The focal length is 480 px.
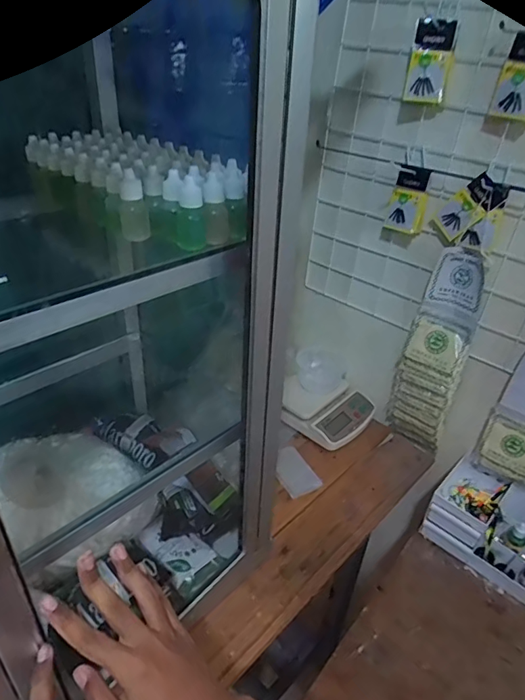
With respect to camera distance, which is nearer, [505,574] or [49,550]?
[49,550]

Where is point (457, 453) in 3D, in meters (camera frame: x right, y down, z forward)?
(0.343, 0.183, 0.846)

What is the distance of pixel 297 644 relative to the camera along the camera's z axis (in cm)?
108.4

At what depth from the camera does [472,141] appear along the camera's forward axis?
653 mm

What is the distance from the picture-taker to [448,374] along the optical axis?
0.770m

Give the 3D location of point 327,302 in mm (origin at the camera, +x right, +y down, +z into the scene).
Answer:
(123, -91, 915)

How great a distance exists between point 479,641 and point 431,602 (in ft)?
0.252

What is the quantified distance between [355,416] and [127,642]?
61.5 cm

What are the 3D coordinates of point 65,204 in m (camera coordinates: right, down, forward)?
(-0.187, -0.138, 0.455)

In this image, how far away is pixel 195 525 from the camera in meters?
0.612

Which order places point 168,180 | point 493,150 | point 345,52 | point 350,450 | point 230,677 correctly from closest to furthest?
point 168,180
point 230,677
point 493,150
point 345,52
point 350,450

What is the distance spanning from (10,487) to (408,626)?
0.579m

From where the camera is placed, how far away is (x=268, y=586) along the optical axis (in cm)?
63.8

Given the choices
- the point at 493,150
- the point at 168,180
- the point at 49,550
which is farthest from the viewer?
the point at 493,150

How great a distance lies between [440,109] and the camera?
665mm

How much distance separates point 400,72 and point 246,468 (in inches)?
22.45

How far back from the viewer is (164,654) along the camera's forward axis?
1.228ft

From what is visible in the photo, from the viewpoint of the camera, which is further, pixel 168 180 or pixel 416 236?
pixel 416 236

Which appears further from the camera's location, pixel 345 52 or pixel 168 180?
pixel 345 52

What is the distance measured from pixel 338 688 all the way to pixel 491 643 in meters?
0.239

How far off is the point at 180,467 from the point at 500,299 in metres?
0.531

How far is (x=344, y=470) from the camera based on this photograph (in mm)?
823

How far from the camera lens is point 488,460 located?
807 mm
